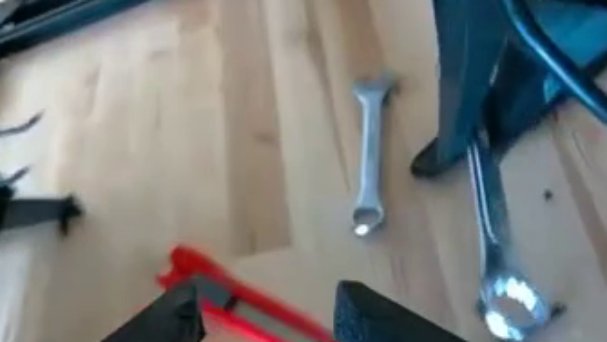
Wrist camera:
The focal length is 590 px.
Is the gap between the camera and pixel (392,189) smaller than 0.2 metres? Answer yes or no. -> No.
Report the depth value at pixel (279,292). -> Approximately 0.378 metres.
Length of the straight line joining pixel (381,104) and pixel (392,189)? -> Approximately 0.072 metres.
